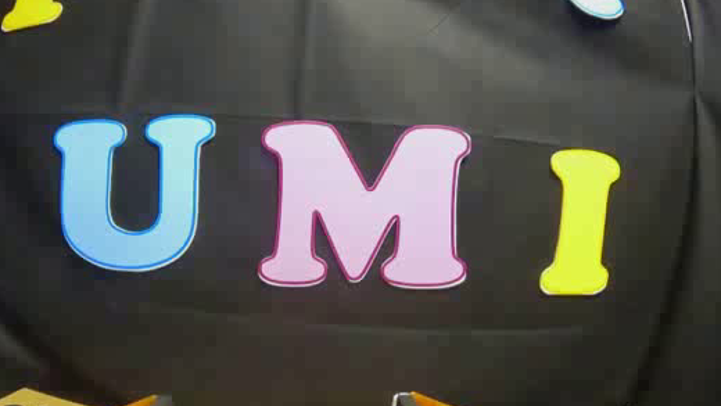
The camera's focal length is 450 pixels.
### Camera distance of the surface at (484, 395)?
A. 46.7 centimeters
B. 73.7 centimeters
B. 73.7 centimeters

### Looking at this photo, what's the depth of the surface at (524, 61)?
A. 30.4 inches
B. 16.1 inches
A. 30.4 inches

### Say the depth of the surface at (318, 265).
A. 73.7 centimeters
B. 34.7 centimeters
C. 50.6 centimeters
A. 73.7 centimeters

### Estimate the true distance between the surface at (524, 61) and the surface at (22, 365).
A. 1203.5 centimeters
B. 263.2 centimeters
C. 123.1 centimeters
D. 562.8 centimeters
C. 123.1 centimeters

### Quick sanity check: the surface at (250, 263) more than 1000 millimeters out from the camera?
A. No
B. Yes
A. No

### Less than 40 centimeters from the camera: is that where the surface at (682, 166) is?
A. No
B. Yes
A. No

